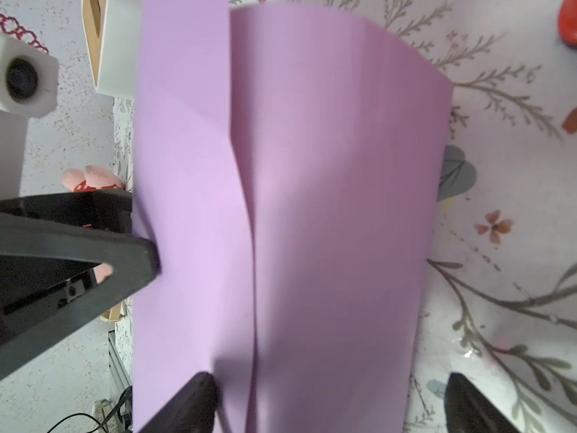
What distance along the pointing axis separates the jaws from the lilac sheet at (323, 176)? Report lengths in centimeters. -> It's 0.6 cm.
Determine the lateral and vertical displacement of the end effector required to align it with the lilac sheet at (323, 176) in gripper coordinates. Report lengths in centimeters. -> It's 0.2 cm left and 6.6 cm up.
